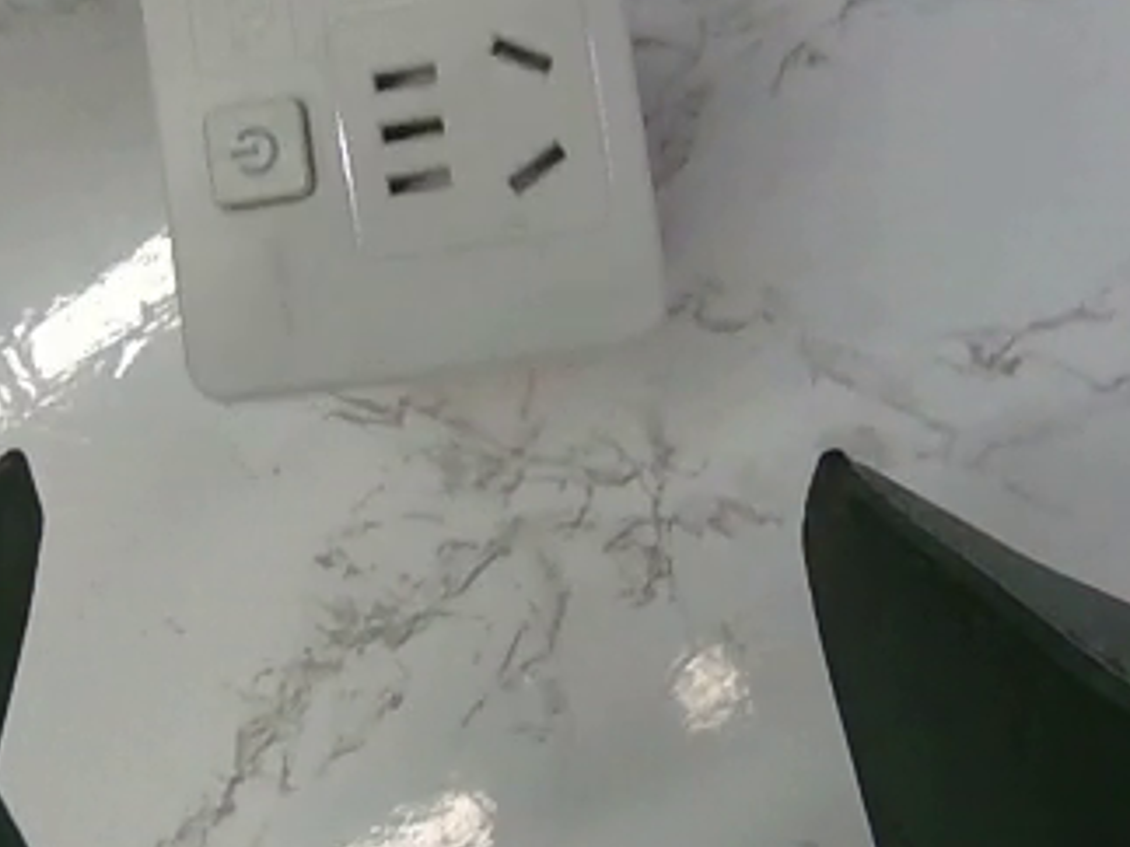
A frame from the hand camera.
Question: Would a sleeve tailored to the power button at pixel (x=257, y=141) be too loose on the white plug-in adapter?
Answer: no

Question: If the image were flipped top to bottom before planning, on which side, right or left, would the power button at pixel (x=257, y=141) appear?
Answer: left

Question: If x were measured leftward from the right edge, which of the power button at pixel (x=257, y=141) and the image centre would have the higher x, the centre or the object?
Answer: the object

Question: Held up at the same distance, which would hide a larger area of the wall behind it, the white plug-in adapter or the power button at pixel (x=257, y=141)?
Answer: the white plug-in adapter

